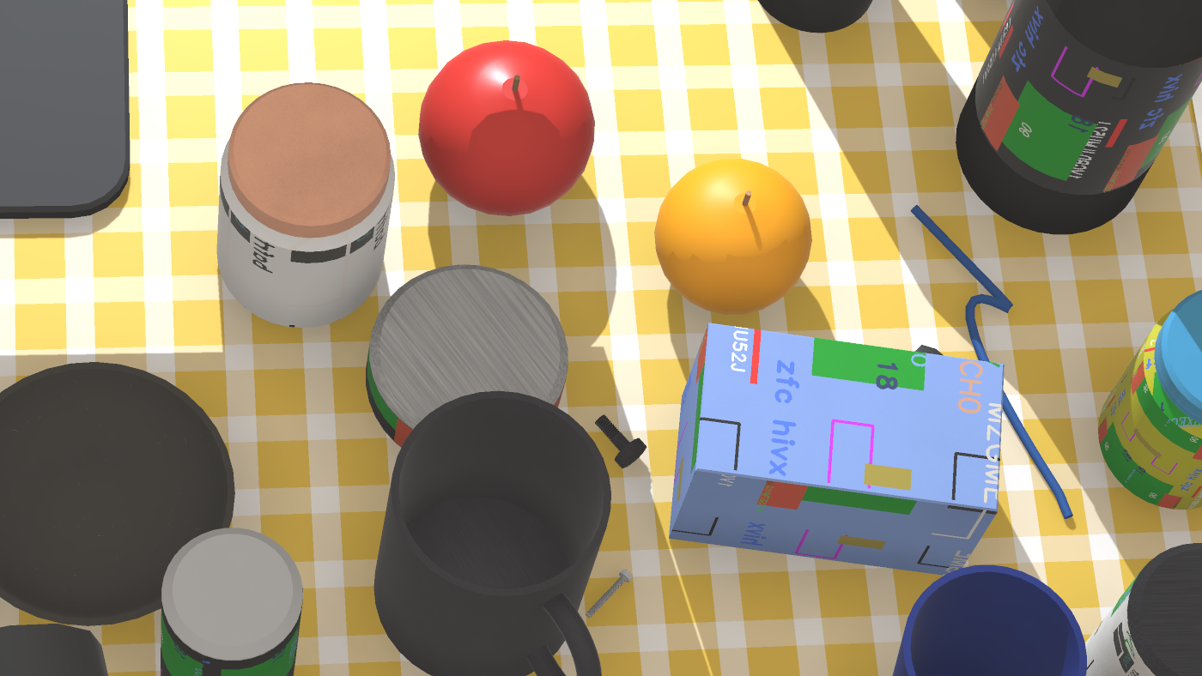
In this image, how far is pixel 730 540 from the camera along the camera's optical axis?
141.5 cm

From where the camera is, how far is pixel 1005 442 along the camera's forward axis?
1.460 metres

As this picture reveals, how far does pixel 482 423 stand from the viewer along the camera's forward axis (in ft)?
4.399

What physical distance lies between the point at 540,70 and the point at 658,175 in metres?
0.093

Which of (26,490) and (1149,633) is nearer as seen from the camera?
(1149,633)

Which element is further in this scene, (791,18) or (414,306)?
(791,18)

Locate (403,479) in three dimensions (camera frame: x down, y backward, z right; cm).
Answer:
(5.7, -133.1, -7.9)

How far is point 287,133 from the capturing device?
1.366m

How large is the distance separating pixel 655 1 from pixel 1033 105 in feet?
0.658

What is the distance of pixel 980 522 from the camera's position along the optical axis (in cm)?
137.2

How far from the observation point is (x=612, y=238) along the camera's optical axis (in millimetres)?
1478

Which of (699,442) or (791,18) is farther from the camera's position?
(791,18)

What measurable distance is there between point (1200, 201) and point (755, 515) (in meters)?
0.286

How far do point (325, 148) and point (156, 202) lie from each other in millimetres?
125

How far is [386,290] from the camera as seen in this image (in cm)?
145.3

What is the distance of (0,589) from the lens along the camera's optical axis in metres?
1.345

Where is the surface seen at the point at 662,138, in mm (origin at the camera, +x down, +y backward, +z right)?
(-90, -1502, 28)

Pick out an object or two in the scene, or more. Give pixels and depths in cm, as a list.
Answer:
- box [835,442]: 136.3 cm
